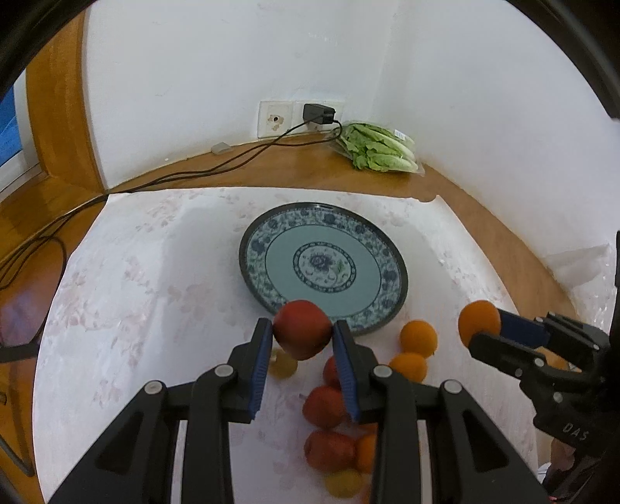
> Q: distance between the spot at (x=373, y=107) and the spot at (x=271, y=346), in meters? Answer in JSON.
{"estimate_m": 0.781}
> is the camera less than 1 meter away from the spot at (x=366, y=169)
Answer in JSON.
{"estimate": true}
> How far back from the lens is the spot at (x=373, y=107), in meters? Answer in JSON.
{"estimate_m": 0.613}
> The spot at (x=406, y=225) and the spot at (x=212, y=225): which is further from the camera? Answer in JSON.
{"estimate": "spot at (x=406, y=225)"}
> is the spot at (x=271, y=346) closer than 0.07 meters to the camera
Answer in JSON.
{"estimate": false}
